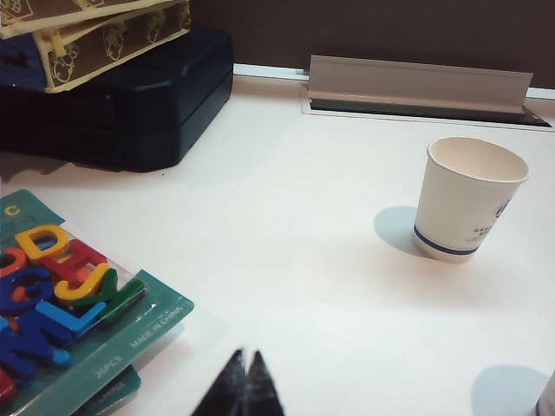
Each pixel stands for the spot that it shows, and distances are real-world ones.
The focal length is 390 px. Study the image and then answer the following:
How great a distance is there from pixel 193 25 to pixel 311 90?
21.6 cm

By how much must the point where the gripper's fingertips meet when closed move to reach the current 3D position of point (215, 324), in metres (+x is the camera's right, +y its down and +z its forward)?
(-0.036, 0.038, 0.163)

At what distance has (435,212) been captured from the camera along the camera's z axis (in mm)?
307

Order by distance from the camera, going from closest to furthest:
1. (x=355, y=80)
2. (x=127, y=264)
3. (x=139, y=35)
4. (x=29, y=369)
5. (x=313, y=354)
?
1. (x=29, y=369)
2. (x=313, y=354)
3. (x=127, y=264)
4. (x=139, y=35)
5. (x=355, y=80)

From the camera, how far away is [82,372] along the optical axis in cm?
19.3

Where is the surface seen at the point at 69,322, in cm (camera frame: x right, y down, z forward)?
(-10.9, 5.8, 20.1)

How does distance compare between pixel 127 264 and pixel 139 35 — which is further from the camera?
pixel 139 35

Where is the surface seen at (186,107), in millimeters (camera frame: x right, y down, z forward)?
(-102, -104, 406)

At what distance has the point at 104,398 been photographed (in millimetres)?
198

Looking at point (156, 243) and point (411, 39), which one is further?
point (411, 39)

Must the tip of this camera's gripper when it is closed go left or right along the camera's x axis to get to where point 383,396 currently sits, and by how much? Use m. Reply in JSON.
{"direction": "right", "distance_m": 0.066}

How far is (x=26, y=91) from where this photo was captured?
362mm

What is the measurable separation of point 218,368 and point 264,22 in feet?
1.837

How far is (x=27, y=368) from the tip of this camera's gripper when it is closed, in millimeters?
146

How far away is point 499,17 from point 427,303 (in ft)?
1.825

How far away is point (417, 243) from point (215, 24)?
1.625ft

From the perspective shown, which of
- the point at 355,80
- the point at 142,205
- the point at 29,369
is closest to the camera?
the point at 29,369

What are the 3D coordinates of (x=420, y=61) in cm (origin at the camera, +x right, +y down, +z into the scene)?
(22.8, -25.0, 66.6)

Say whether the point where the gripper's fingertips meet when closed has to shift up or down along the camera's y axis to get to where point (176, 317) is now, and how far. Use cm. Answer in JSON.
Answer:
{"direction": "down", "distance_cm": 2.5}

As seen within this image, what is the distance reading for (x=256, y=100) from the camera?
59.4 centimetres

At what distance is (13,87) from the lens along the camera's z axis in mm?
323

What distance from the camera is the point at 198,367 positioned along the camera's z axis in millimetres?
232

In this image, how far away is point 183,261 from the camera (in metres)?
0.303

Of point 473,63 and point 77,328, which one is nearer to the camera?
point 77,328

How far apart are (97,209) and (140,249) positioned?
6.9 centimetres

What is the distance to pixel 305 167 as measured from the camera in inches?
17.33

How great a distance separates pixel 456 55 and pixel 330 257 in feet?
1.696
